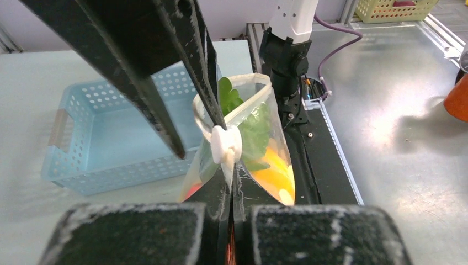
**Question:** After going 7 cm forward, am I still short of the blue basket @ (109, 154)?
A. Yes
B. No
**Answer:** A. Yes

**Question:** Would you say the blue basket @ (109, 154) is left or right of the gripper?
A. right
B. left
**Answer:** B. left

